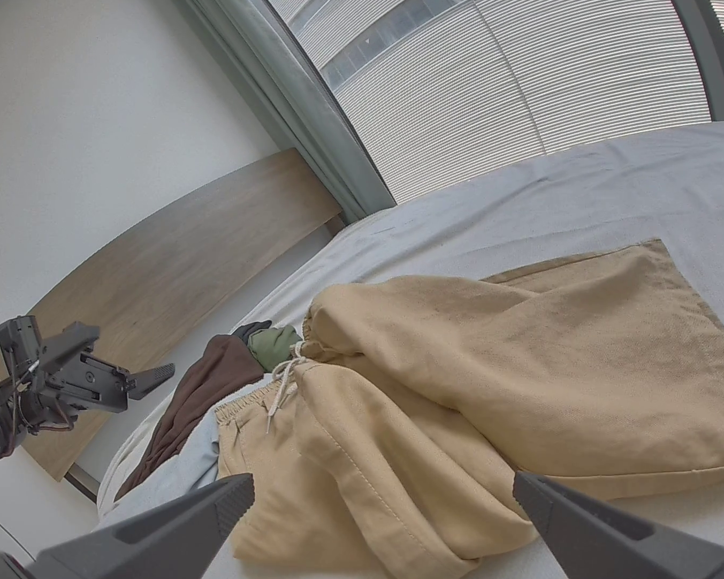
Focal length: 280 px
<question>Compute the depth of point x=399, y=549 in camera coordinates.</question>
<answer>around 9cm</answer>
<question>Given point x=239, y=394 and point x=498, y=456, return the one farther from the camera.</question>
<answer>point x=239, y=394</answer>
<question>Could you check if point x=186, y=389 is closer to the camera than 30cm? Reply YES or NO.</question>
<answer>NO</answer>
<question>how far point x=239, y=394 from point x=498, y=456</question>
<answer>around 35cm</answer>
